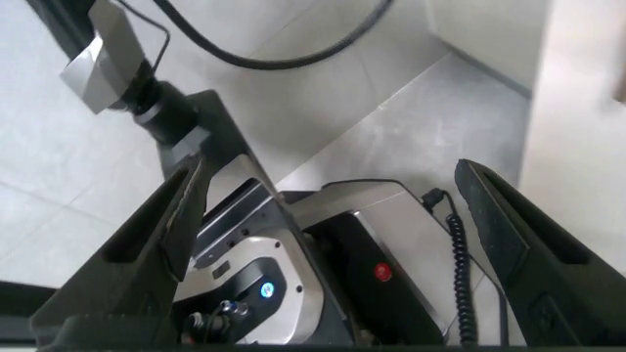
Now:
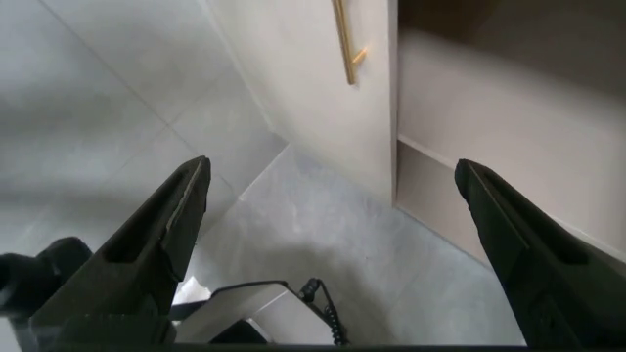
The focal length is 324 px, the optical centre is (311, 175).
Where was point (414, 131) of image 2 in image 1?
out of view
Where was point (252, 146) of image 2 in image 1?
[407, 45]
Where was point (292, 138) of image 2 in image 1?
[457, 36]
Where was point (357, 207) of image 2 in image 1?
[523, 127]
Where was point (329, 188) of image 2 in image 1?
[488, 103]
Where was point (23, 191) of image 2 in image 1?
[205, 31]
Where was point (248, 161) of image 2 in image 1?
[399, 64]
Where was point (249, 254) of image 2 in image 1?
[380, 162]
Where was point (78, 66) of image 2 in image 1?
out of view
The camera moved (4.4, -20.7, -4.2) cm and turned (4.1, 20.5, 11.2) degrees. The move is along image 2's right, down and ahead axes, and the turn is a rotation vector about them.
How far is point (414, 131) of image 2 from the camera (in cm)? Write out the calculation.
Same point in image 1: out of view, so can't triangulate
Depth ≈ 53.3 cm
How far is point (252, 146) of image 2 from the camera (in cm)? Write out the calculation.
Same point in image 1: (407, 45)
Lens distortion: small
Corrected for the turn = (407, 45) rotated by (-4.1, -20.5, -11.2) degrees = (265, 70)
Disparity in y = 70 - 146 = -76 px
Pixels from centre = 70 - 175 = -105 px
Depth = (focal length × move down - pixels from centre × move ahead) / disparity = (324 × (-20.7) - (-105) × (-4.2)) / (-76) = (-6706.8 - 441) / (-76) = -7147.8 / (-76) = 94.0 cm
